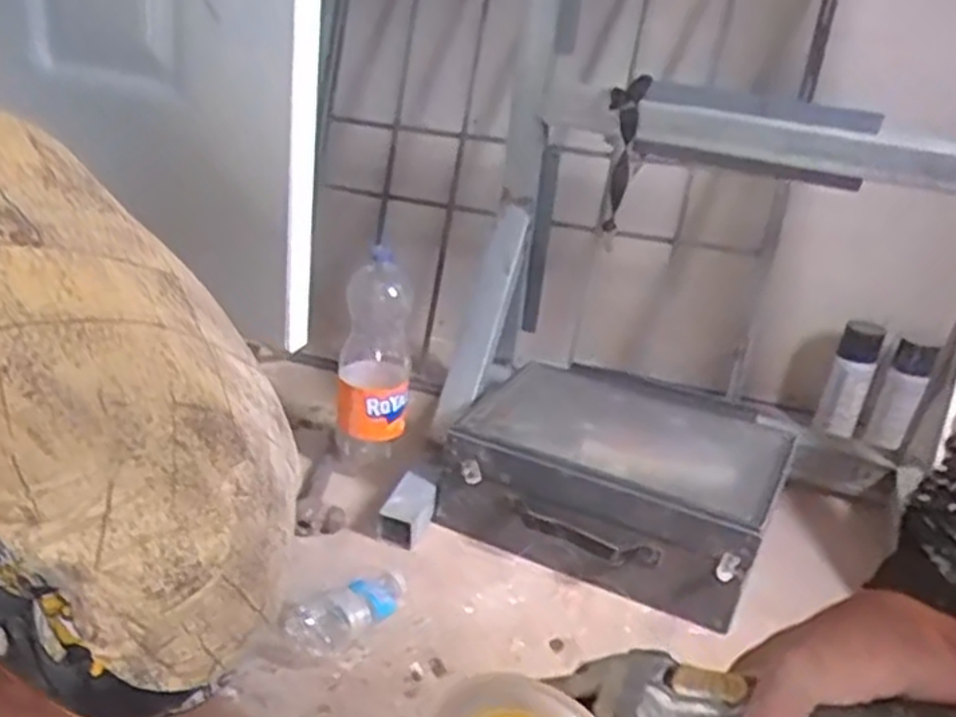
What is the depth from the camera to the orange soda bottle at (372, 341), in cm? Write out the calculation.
Edges: (379, 244), (371, 459)
Physical size across the view ≈ 31.7 cm
Size in the image = √((379 − 371)² + (459 − 244)²) = 215 px
Focal length ≈ 890 px
Depth = focal length × physical size ÷ size in the image = 890 × 31.7 ÷ 215 = 131.2 cm
